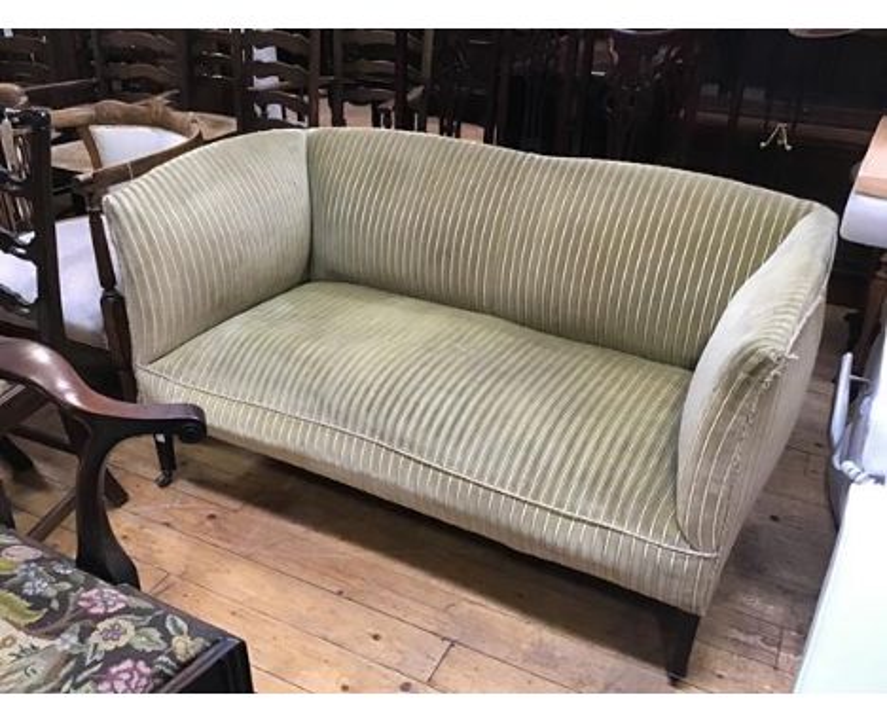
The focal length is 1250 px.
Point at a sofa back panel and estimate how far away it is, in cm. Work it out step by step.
Position in the image: (541, 235)
Edge pixels: (313, 201), (757, 266)
Span in the image = sqrt((757 - 313)^2 + (266 - 201)^2) = 449 px
Physical span: about 103.4 cm
Distance = focal length * physical span / span in the image = 1250 * 103.4 / 449 = 287.9 cm
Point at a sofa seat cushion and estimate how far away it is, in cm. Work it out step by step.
Position in the image: (455, 419)
Edge pixels: (182, 345), (705, 556)
Span in the image = sqrt((705 - 182)^2 + (556 - 345)^2) = 564 px
Physical span: about 118.9 cm
Distance = focal length * physical span / span in the image = 1250 * 118.9 / 564 = 263.5 cm
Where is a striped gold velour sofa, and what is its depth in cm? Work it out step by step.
Position in the image: (488, 334)
Edge pixels: (118, 249), (795, 408)
Span in the image = sqrt((795 - 118)^2 + (408 - 249)^2) = 695 px
Physical span: about 153.4 cm
Distance = focal length * physical span / span in the image = 1250 * 153.4 / 695 = 275.9 cm
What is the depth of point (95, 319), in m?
3.039
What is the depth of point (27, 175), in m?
2.642
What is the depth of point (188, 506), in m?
2.980
